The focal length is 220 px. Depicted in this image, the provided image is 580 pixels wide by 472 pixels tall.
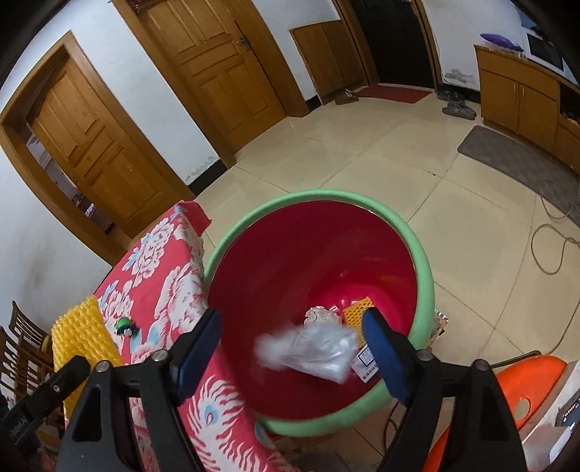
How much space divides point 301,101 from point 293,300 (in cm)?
205.5

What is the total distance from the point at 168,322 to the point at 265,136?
2.043 m

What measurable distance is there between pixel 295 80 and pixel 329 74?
403mm

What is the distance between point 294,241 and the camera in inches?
11.85

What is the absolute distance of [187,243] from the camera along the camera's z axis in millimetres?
283

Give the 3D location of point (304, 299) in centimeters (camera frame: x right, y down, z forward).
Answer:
(2.4, 8.5, 39.5)

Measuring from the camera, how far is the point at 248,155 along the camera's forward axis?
1.756m

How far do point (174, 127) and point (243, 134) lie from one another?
0.731 meters

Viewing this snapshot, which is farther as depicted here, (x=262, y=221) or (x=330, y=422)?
(x=262, y=221)

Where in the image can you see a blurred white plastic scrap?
(311, 350)

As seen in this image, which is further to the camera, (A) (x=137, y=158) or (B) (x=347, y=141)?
(A) (x=137, y=158)

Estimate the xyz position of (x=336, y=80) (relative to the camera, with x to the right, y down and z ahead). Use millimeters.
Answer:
(480, -1785, 1779)

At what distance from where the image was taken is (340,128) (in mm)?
1439

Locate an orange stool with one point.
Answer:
[525,381]

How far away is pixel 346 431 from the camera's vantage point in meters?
0.462

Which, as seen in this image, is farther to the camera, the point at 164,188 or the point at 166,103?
the point at 164,188

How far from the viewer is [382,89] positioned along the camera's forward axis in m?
1.715

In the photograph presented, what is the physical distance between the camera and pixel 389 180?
951mm

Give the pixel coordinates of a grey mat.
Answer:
(507,152)

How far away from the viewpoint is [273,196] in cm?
124.5
